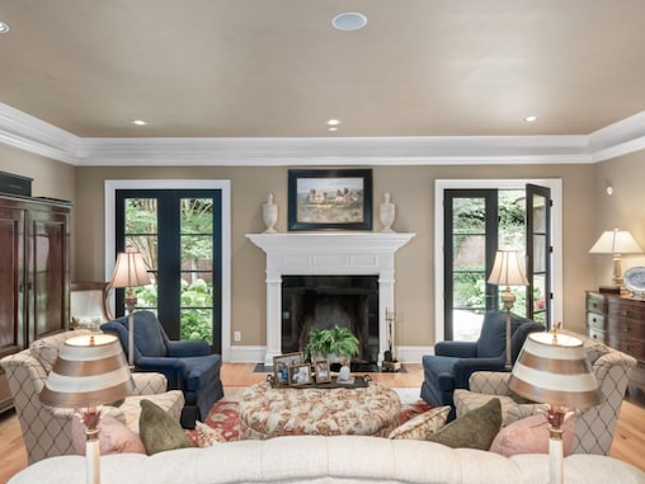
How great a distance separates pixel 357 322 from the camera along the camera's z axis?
557 centimetres

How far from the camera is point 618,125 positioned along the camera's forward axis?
482cm

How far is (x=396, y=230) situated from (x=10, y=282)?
3.96 m

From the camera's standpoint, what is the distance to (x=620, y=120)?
4689mm

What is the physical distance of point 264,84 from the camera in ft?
11.6

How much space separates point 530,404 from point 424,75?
2.32 metres

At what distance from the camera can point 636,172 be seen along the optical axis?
4.83 meters

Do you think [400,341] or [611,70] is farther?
[400,341]

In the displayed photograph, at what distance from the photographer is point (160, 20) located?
2.53 metres

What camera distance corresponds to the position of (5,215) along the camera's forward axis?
3694 millimetres

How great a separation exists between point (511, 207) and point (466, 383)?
2.95m

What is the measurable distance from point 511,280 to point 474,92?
1532mm

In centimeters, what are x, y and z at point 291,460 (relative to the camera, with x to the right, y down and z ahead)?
(-9, 66, 140)

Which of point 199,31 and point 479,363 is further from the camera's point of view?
point 479,363

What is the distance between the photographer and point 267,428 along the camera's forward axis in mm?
2882

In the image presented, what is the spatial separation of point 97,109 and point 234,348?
3057mm

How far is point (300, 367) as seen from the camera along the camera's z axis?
360 cm

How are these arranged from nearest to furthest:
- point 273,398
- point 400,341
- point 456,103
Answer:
point 273,398
point 456,103
point 400,341

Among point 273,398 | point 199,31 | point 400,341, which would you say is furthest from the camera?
point 400,341

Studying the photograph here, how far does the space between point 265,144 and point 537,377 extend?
14.9 ft

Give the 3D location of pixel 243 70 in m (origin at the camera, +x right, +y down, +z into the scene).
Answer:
(-0.56, -1.21, 3.26)

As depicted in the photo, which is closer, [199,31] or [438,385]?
[199,31]

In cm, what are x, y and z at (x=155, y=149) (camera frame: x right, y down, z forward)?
(-200, -111, 550)
